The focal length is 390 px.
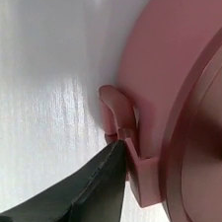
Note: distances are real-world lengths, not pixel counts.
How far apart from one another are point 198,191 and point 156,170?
24mm

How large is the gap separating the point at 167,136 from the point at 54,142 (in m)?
0.081

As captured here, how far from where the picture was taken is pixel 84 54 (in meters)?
0.176

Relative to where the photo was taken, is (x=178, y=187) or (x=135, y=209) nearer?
(x=178, y=187)

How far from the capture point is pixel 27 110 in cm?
18.1

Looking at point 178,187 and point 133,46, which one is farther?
point 133,46

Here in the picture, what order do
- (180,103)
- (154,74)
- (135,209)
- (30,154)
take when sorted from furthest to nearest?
(135,209) > (30,154) > (154,74) > (180,103)

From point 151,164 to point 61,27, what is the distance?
75mm

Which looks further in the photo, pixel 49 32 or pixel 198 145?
pixel 49 32

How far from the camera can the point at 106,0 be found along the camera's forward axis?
168 millimetres

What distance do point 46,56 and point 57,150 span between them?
0.155 feet

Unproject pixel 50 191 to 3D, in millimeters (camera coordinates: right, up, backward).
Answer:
(-15, -20, -100)

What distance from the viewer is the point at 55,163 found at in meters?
0.196

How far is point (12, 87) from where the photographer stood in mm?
175

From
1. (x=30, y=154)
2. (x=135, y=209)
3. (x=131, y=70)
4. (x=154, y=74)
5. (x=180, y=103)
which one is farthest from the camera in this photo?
(x=135, y=209)

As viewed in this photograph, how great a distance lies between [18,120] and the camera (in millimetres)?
182

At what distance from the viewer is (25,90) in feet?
0.579

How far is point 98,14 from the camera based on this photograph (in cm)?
16.9

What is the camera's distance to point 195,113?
0.419 feet

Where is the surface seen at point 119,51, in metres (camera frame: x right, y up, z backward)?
(0.004, 0.027, -0.179)

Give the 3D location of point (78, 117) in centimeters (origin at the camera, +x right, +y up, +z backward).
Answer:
(-1.5, -0.3, -18.8)

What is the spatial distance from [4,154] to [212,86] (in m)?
0.106

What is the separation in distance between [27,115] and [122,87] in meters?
0.045
